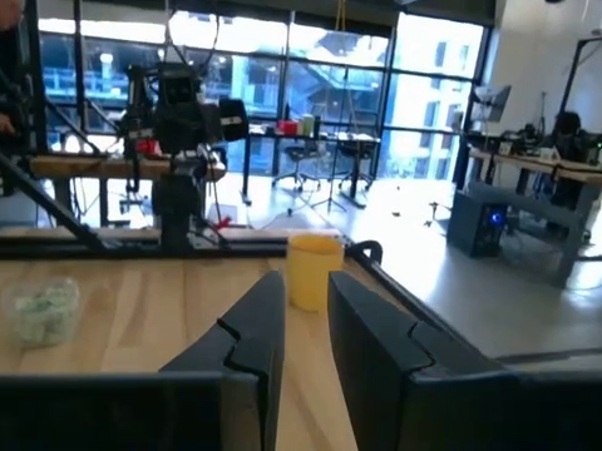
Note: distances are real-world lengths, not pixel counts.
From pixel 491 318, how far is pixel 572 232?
1.197 m

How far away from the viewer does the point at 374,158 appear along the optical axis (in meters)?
4.974

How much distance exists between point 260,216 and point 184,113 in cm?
333.4

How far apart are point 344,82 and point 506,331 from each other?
3.294 meters

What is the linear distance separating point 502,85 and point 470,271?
215.2 cm

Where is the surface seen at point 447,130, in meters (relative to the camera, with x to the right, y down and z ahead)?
(1.748, -1.140, 5.014)

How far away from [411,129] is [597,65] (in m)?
1.812

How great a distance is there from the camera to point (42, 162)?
1521 millimetres

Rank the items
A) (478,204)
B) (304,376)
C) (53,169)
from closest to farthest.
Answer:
(304,376) < (53,169) < (478,204)

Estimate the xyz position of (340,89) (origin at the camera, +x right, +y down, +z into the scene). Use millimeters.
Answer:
(447, -1569, 4735)

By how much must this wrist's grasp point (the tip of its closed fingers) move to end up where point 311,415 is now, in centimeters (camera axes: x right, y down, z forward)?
(0.7, 17.8, 31.4)

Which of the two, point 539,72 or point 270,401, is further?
point 539,72

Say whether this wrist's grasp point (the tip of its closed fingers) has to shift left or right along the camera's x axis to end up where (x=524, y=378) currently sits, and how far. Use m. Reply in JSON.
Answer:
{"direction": "right", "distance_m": 0.018}

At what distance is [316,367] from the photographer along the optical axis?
0.502 metres

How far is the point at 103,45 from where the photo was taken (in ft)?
12.425

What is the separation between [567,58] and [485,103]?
2.621 feet

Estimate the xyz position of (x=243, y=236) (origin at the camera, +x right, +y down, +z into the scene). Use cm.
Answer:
(-12.4, 2.3, 87.7)

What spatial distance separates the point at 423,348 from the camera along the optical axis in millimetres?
68

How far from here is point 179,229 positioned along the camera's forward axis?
77.0cm

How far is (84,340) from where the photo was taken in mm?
492

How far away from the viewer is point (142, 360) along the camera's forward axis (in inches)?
18.60

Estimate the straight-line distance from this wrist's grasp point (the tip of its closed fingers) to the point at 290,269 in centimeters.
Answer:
51.8

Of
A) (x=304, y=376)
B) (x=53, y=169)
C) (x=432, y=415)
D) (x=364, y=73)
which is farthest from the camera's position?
(x=364, y=73)

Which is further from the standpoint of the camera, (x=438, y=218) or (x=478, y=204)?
(x=438, y=218)

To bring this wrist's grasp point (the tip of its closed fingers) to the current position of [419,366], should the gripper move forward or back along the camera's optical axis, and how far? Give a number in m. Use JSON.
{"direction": "back", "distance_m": 0.047}

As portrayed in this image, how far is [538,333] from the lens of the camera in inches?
96.51

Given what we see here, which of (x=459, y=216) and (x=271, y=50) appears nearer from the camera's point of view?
(x=459, y=216)
